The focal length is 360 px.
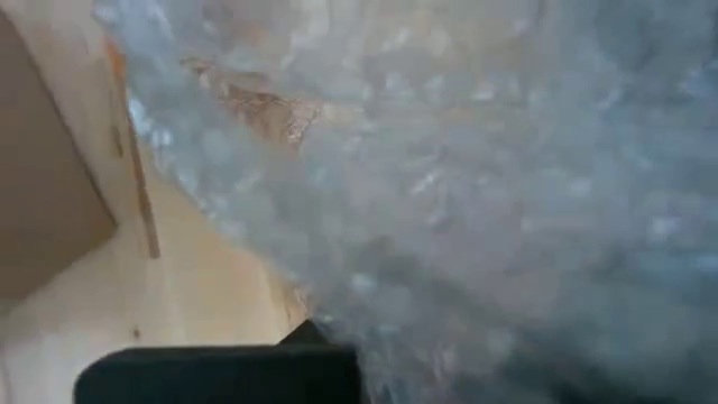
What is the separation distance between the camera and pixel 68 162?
0.332m

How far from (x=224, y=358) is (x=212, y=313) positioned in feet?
0.995

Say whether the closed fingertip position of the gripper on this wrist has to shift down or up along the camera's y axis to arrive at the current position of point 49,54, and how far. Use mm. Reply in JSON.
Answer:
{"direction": "up", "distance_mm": 163}

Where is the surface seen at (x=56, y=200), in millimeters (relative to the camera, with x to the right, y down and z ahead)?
(-281, -5, 331)

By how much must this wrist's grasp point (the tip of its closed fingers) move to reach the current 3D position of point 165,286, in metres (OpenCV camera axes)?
(-0.180, 0.051, 0.202)

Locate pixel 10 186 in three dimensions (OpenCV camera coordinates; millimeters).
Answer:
(-321, -17, 329)

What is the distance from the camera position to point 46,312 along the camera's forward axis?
0.324 m

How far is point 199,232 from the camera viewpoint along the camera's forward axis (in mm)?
311

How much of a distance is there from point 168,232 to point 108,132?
0.366 feet

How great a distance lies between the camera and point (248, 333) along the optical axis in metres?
0.300

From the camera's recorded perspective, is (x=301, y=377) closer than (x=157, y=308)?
Yes

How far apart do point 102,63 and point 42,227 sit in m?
0.161

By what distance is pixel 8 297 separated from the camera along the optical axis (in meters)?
0.327

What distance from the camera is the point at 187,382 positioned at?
0.035 meters

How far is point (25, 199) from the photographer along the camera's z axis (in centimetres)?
33.0

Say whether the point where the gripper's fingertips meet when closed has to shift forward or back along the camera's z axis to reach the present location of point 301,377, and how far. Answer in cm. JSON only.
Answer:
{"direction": "back", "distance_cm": 7.5}

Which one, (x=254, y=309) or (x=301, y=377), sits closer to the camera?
(x=301, y=377)

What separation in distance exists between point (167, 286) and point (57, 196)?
0.138 metres

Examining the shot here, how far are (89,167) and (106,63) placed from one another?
3.87 inches

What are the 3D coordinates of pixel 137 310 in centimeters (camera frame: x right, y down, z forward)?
(-19.6, 9.1, 31.3)

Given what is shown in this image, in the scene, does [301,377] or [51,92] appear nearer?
[301,377]

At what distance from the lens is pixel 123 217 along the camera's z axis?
0.322 meters

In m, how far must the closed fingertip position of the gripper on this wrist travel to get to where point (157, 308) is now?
0.283

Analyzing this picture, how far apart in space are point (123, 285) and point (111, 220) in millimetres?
59

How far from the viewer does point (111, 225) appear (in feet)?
1.059
